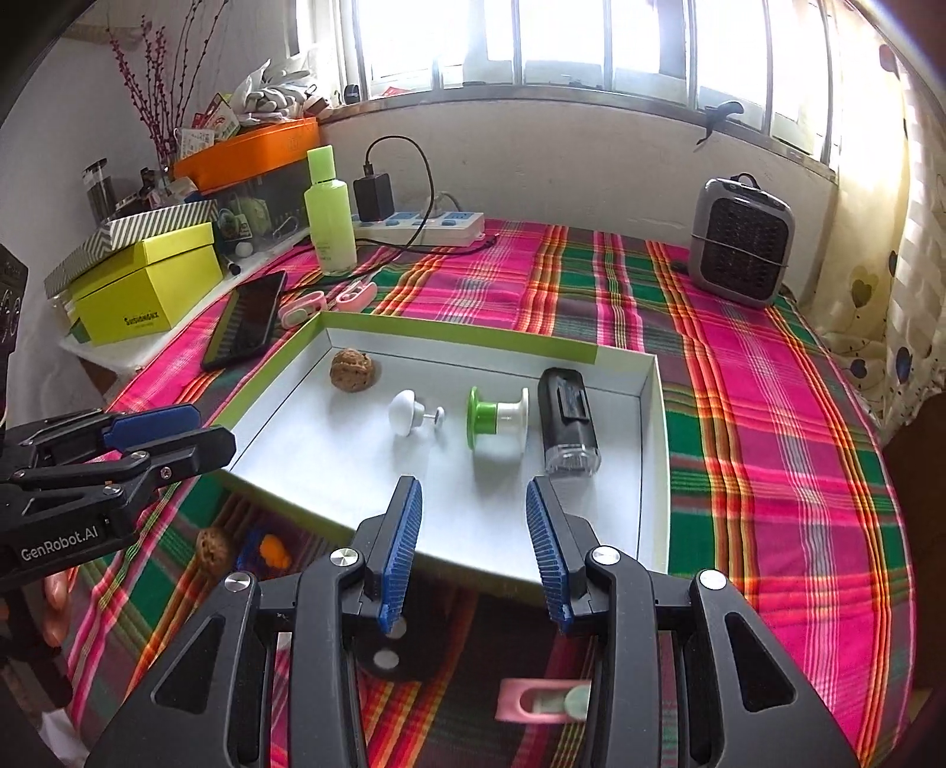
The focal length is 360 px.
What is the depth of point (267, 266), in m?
0.456
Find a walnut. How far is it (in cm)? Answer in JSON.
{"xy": [353, 370], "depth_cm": 22.5}
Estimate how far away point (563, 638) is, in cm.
12.7
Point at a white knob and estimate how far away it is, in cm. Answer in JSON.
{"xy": [408, 411], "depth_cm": 19.7}
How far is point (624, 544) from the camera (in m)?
0.154
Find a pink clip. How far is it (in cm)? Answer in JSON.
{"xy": [541, 700], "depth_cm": 9.6}
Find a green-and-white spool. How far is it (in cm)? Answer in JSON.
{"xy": [495, 417], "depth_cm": 18.9}
